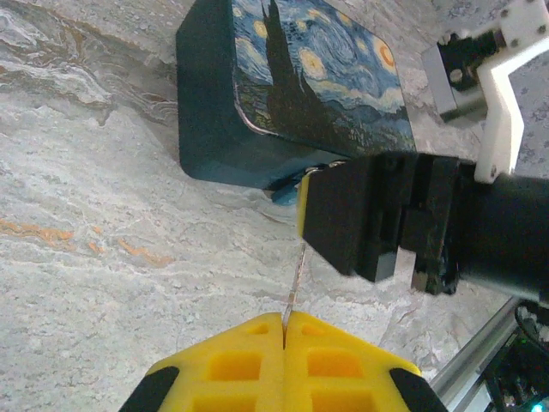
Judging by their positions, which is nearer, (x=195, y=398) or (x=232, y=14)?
(x=195, y=398)

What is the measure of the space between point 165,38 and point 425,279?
0.23 meters

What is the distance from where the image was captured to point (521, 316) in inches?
19.76

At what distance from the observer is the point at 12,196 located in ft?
0.52

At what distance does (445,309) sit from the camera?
0.38 m

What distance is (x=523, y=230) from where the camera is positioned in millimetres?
133

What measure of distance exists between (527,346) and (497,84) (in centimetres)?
43.8

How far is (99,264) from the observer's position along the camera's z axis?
0.563 ft

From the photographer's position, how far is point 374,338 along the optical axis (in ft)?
0.94

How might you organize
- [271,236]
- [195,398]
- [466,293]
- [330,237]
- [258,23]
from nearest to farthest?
1. [195,398]
2. [330,237]
3. [258,23]
4. [271,236]
5. [466,293]

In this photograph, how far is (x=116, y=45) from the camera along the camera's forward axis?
214 mm

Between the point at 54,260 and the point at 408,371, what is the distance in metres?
0.16

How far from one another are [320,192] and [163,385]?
0.420 ft

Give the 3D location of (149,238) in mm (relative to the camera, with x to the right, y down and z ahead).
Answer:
(-74, 18, 192)

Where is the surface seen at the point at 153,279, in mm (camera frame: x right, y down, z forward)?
(-70, 40, 186)

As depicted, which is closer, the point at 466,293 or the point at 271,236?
the point at 271,236

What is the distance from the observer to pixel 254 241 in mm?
238
